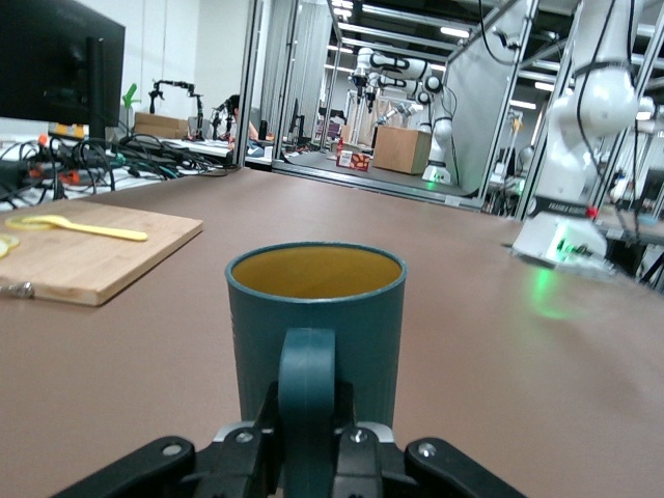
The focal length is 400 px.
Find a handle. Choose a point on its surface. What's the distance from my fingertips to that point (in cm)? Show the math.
Where the fingertips would meet: at (310, 405), depth ≈ 16.4 cm
Handle: at (307, 353), depth ≈ 13.6 cm
Forward = object depth - fingertip depth = 13.6 - 16.4 = -2.8 cm
Right of the fingertips ≈ 0.1 cm
Down from the fingertips ≈ -2.9 cm
Straight-line distance = sqrt(forward^2 + right^2 + down^2) = sqrt((-2.8)^2 + 0.1^2 + (-2.9)^2) = 4.0 cm
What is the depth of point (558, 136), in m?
0.918
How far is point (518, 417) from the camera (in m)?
0.333
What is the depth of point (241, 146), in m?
1.648
